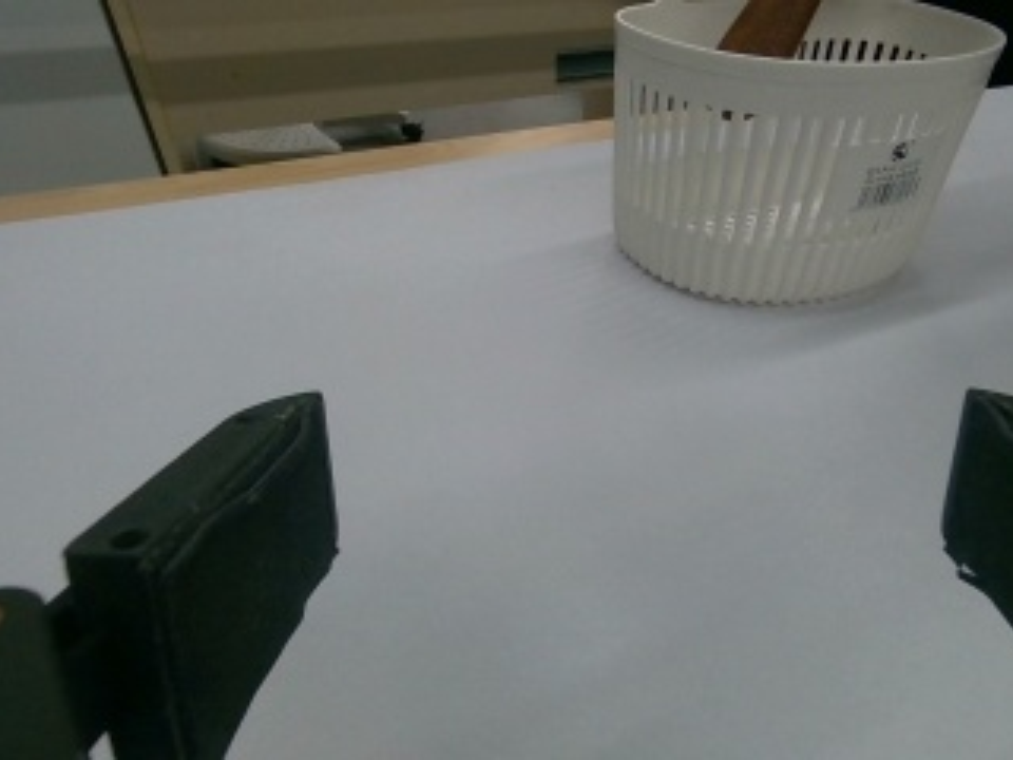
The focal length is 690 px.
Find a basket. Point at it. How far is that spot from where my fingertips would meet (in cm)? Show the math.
Where the fingertips would meet: at (622, 425), depth ≈ 11.4 cm
Basket: at (783, 156), depth ≈ 25.1 cm
Ahead = object depth − fingertip depth = 25.1 − 11.4 = 13.7 cm
Right of the fingertips ≈ 7.1 cm
Down from the fingertips ≈ -8.9 cm
Distance = √(ahead² + right² + down²) = √(13.7² + 7.1² + (-8.9)²) = 17.8 cm
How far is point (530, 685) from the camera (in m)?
0.16
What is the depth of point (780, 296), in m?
0.29
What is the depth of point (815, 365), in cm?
26.4
